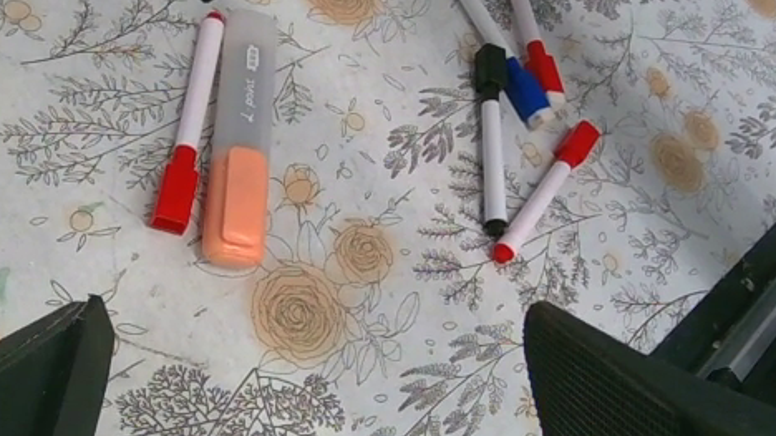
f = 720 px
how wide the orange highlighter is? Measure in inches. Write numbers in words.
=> One inch.
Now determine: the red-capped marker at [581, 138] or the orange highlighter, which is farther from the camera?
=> The red-capped marker.
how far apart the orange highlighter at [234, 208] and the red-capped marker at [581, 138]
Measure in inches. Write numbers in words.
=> Eight inches.
